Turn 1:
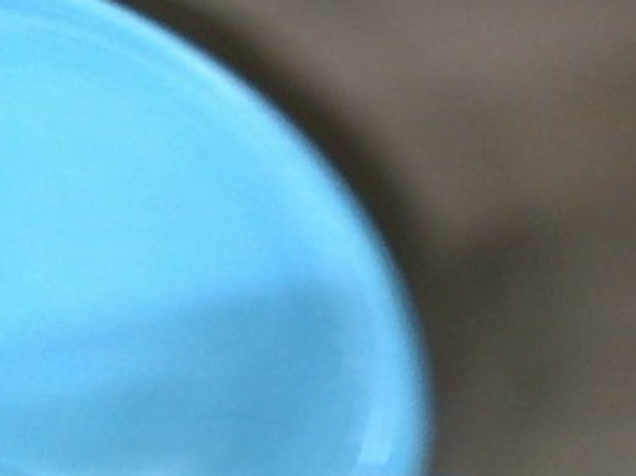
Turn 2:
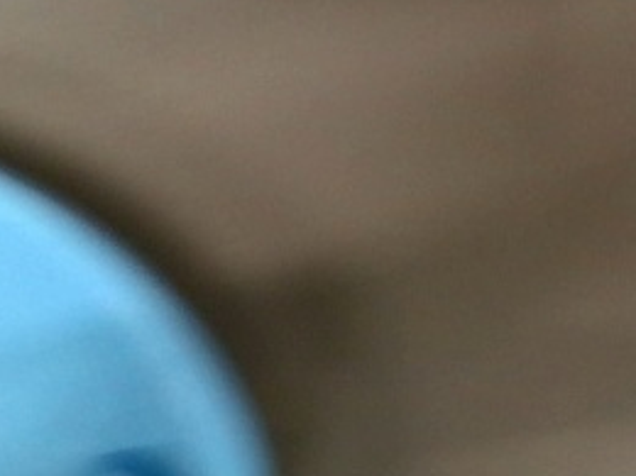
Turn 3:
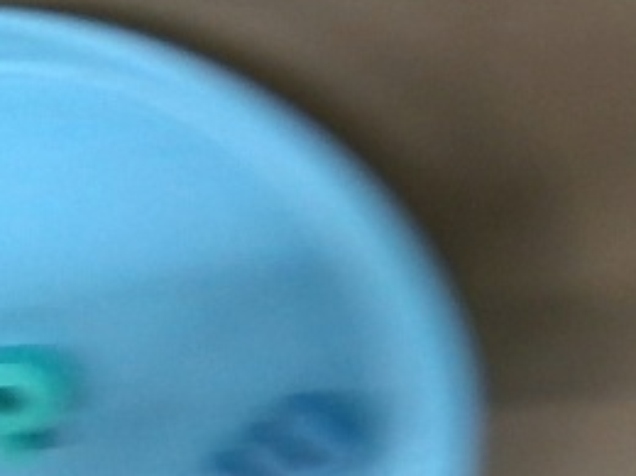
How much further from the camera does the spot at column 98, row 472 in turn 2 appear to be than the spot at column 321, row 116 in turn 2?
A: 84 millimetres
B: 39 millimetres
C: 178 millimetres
B

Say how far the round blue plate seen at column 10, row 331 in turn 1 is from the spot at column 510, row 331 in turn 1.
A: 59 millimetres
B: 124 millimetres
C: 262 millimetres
B

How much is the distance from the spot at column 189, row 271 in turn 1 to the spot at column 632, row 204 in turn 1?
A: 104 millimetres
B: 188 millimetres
A

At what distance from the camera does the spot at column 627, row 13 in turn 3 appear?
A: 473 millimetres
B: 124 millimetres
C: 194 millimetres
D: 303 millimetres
C

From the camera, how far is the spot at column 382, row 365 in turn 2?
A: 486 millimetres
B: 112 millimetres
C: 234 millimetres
C

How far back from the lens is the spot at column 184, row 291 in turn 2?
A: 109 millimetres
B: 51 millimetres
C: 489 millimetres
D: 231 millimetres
D

